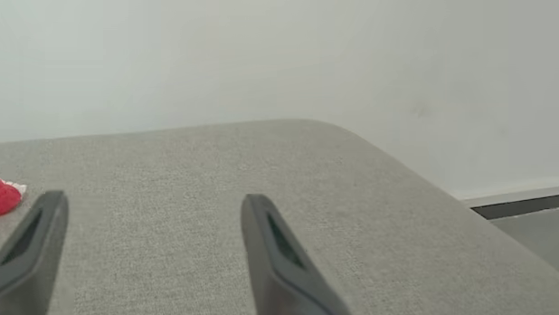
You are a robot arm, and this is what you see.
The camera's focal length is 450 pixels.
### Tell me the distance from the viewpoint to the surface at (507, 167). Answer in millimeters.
1044

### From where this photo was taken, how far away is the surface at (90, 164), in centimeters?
38.0

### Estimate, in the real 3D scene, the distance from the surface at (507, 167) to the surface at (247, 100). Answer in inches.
24.2

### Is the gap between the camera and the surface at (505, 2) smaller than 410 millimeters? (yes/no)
No

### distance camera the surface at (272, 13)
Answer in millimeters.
657

